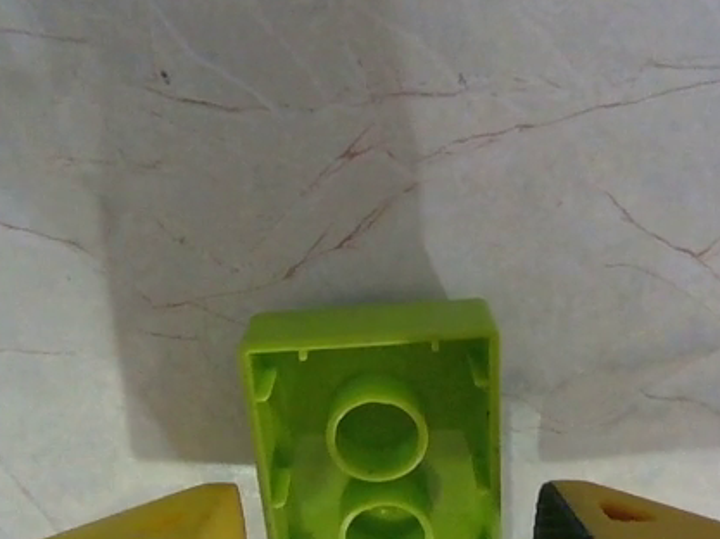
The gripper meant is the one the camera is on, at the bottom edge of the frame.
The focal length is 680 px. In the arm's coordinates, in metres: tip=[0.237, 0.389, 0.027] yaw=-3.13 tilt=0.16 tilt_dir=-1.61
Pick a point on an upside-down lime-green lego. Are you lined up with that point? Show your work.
Upside-down lime-green lego: pixel (375, 418)
Where the gripper would land: (391, 519)
Error right in the image ≈ -0.002 m
Error up in the image ≈ 0.014 m
Image right, in the arm's axes = (cos(yaw), sin(yaw)) = (cos(-3.13), sin(-3.13)) = (-1.000, -0.012)
Image up, in the arm's axes = (-sin(yaw), cos(yaw)) = (0.012, -1.000)
Move = error right × image right + error up × image up = -0.002 × (-1.000, -0.012) + 0.014 × (0.012, -1.000) = (0.002, -0.014) m
Target = tip + move = (0.237, 0.389) + (0.002, -0.014) = (0.239, 0.375) m
Length of the move = √(0.002² + (-0.014)²) = 0.014 m
Lined up (within 0.02 m)? 0.014 < 0.02, so yes
